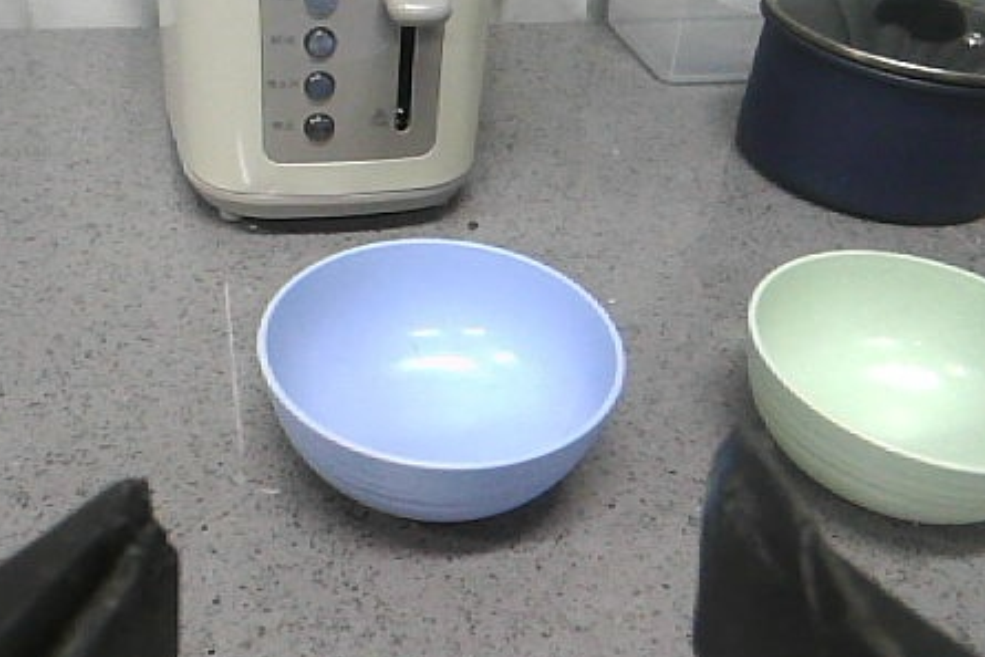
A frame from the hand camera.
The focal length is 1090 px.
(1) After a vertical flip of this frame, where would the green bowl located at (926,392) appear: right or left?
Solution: right
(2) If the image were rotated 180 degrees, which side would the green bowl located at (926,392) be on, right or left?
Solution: left
